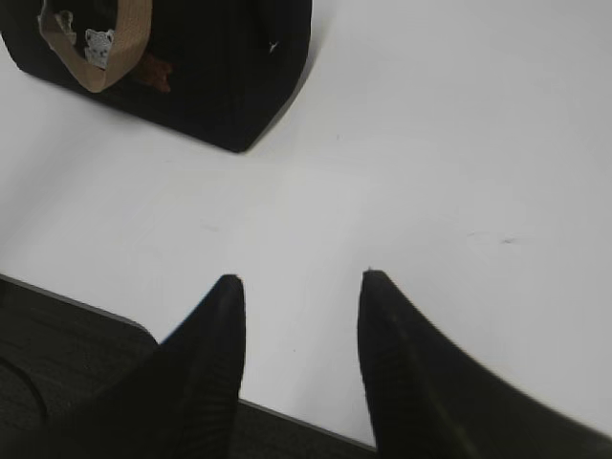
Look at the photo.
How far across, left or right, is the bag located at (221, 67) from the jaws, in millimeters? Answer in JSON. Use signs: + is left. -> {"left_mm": 57}
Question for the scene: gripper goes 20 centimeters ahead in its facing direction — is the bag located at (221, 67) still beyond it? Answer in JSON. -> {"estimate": true}
